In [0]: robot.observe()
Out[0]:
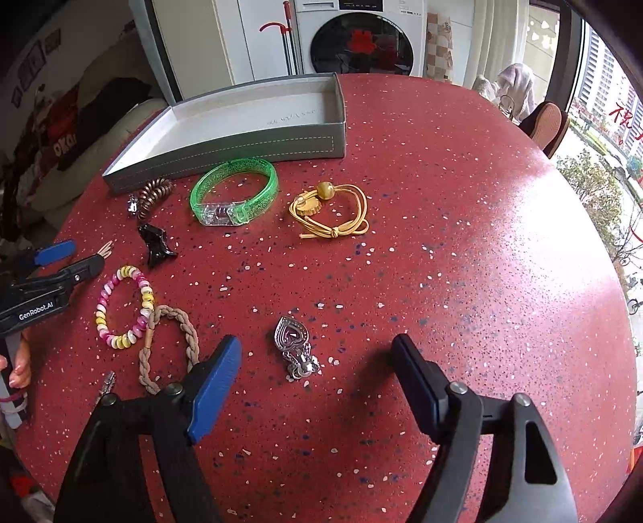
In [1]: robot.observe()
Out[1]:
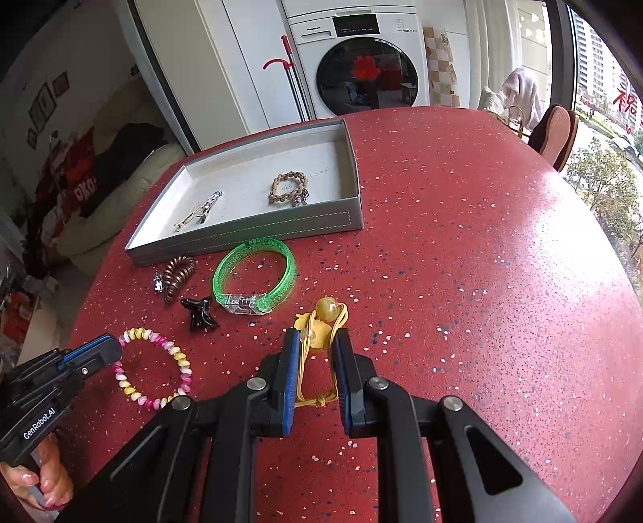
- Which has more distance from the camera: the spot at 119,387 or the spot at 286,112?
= spot at 286,112
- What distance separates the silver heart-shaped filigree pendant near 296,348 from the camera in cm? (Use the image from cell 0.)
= 12.1
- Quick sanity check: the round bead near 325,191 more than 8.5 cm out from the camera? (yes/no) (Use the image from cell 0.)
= Yes
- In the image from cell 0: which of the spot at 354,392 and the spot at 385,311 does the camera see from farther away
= spot at 385,311
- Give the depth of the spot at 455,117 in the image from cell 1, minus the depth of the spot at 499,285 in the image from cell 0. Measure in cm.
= 20.8
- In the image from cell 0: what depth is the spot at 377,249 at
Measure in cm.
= 15.4
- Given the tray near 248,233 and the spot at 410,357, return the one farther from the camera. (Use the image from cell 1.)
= tray near 248,233
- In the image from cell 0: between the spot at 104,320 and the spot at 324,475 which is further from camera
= spot at 104,320
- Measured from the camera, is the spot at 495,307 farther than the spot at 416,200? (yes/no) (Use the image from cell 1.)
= No
